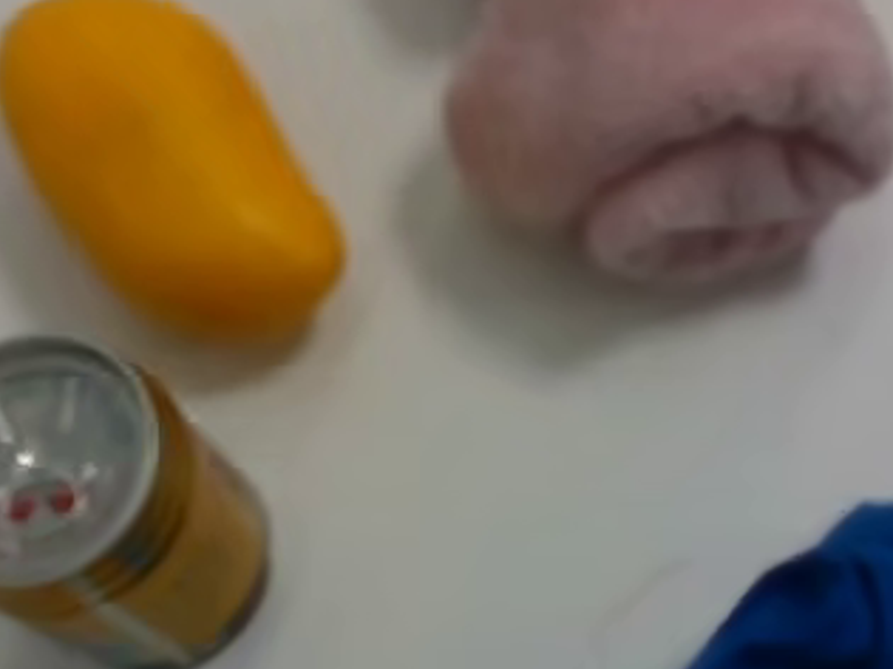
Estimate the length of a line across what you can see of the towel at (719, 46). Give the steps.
Physical size ≈ 10.7 cm
Endpoints: (458, 70), (876, 33)
Apparent size = √((876 − 458)² + (70 − 33)²) = 420 px
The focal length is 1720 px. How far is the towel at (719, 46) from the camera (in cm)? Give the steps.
Distance = focal length × physical size / apparent size = 1720 × 10.7 / 420 = 43.8 cm
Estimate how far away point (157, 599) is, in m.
0.434
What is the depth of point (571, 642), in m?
0.471
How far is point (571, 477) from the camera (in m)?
0.485
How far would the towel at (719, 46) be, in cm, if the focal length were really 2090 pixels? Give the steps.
Distance = focal length × physical size / apparent size = 2090 × 10.7 / 420 = 53.2 cm
